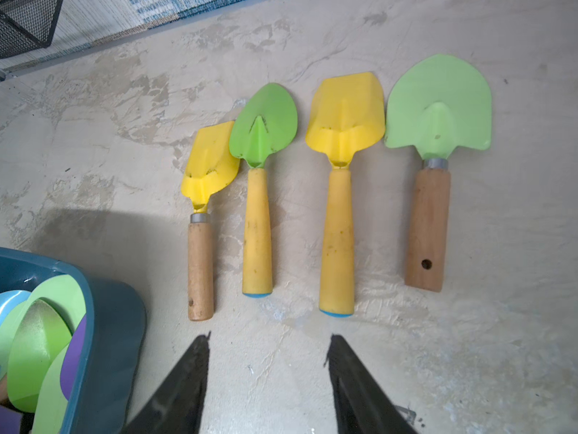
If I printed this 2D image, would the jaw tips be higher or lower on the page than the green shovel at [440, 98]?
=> lower
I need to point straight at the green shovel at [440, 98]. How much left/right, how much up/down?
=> 0.137 metres right, 0.079 metres up
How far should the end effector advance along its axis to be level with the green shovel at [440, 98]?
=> about 0.154 metres
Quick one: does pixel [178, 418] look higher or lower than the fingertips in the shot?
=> lower
